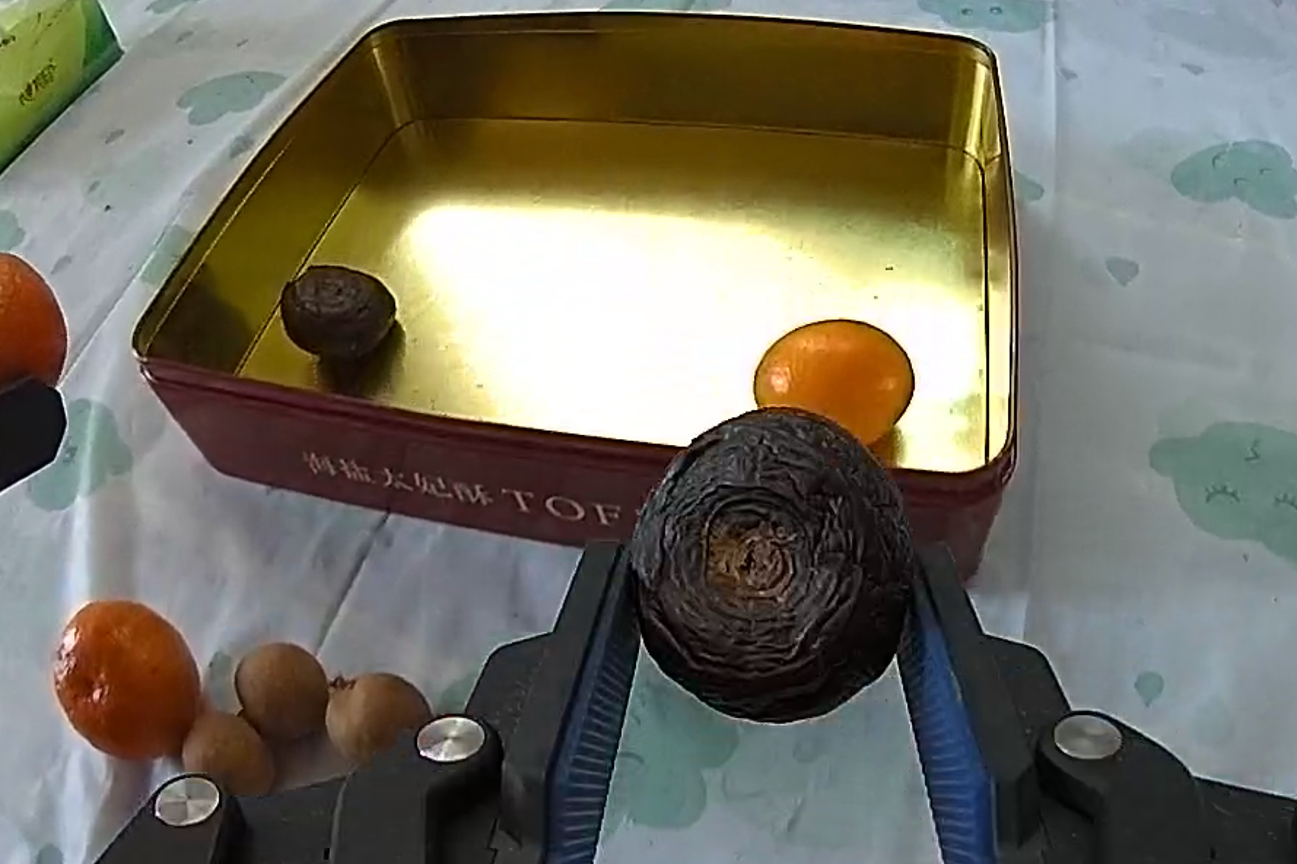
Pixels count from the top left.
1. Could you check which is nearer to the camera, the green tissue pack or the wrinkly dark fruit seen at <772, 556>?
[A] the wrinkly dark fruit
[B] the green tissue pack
[A] the wrinkly dark fruit
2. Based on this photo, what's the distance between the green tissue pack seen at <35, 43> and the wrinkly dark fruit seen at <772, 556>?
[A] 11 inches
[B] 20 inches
[B] 20 inches
